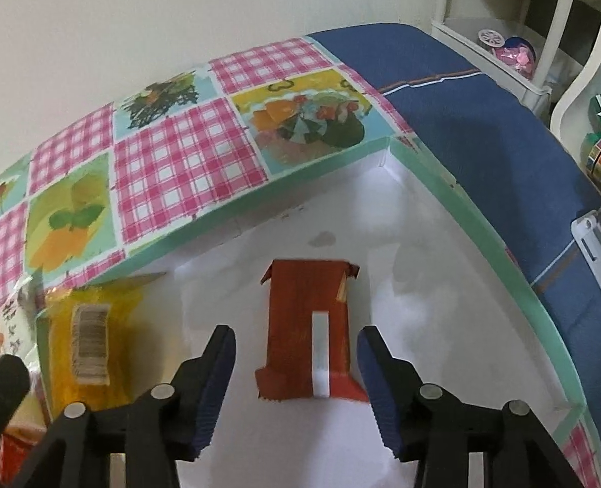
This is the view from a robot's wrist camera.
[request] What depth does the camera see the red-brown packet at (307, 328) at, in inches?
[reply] 6.0 in
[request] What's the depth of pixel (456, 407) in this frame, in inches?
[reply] 2.6 in
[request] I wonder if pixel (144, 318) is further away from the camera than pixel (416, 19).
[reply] nope
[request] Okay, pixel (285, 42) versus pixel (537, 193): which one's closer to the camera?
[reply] pixel (537, 193)
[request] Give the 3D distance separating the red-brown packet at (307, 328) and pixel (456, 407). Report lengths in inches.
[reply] 3.7 in
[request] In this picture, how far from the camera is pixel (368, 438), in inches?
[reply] 5.7 in
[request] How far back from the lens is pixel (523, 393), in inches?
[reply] 5.6 in
